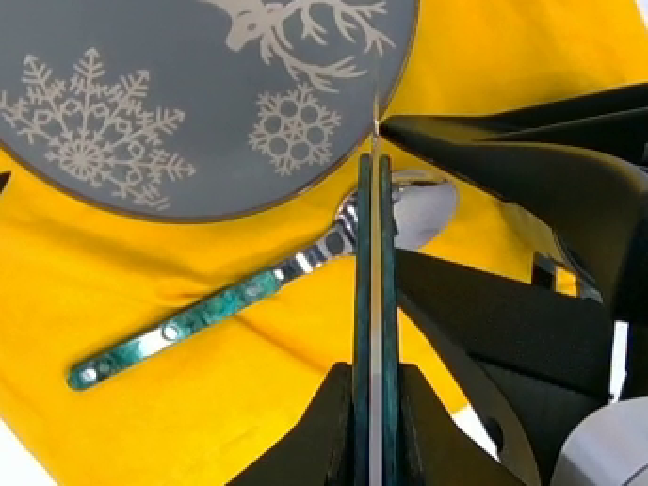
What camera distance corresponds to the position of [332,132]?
0.353 metres

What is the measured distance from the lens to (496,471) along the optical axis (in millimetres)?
87

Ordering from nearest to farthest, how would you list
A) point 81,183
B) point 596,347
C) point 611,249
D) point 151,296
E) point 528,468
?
1. point 611,249
2. point 528,468
3. point 596,347
4. point 81,183
5. point 151,296

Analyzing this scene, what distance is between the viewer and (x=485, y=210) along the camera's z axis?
1.238 ft

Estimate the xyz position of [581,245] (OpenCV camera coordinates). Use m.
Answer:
(0.051, 0.001, 0.144)

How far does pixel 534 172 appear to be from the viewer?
160mm

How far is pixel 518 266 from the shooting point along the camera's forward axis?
38.4 centimetres

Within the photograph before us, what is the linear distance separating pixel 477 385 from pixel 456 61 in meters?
0.219

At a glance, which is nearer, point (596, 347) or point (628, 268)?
point (628, 268)

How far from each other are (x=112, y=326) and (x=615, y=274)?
291 mm

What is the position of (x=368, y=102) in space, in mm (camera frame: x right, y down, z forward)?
(21, -65, 350)

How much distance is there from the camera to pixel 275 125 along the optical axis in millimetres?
355

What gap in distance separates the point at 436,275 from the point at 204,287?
0.177m

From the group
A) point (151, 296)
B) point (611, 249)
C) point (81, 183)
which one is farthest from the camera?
point (151, 296)

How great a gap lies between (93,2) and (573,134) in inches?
9.52

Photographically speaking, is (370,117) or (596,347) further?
(370,117)

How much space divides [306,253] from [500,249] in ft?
0.332

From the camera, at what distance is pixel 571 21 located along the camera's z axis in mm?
363

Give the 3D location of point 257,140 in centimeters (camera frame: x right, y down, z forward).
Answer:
(-3.1, -4.8, 35.5)

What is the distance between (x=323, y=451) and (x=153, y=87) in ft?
0.930

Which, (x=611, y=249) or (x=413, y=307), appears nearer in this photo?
(x=611, y=249)

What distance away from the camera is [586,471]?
9.5 centimetres

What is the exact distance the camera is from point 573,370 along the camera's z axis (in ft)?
0.599
